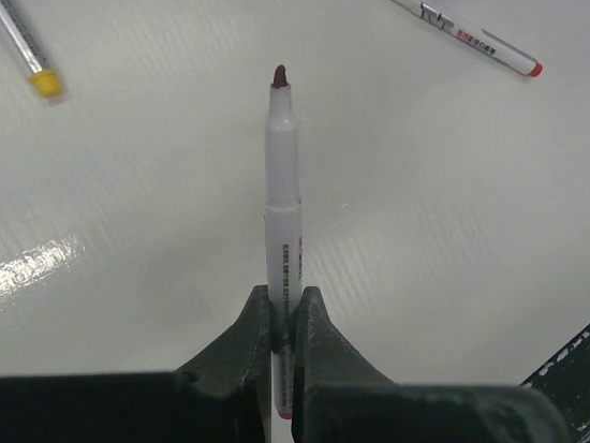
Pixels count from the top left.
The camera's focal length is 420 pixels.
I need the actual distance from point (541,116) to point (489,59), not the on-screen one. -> about 2.2 in
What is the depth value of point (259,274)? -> about 8.2 in
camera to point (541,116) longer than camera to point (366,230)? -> yep
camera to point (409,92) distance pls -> about 9.3 in
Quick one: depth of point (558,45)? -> about 10.9 in
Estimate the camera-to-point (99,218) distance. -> about 7.3 in
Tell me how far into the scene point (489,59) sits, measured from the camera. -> about 10.1 in
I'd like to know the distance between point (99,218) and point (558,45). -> about 12.0 in
